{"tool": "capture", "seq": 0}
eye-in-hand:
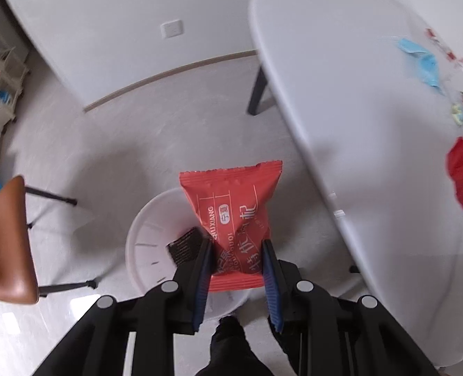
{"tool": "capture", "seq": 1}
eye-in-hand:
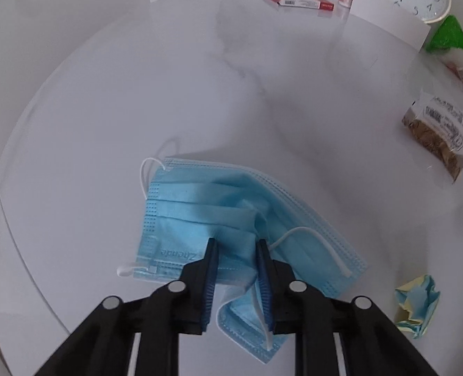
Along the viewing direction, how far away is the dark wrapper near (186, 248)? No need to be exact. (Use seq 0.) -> 51 cm, roughly.
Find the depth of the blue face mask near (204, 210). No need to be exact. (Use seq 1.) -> I'd estimate 13 cm.
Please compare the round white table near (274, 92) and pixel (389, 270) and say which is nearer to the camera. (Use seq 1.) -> Pretty sure it's pixel (389, 270).
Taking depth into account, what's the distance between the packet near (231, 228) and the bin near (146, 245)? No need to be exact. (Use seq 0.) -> It comes to 37 cm.
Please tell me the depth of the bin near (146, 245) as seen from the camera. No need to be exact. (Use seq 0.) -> Looks like 42 cm.
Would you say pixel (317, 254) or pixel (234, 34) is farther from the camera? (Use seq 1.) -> Pixel (234, 34) is the more distant one.
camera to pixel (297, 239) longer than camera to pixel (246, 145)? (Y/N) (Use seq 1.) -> N.
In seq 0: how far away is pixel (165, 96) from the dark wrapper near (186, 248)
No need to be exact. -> approx 91 cm
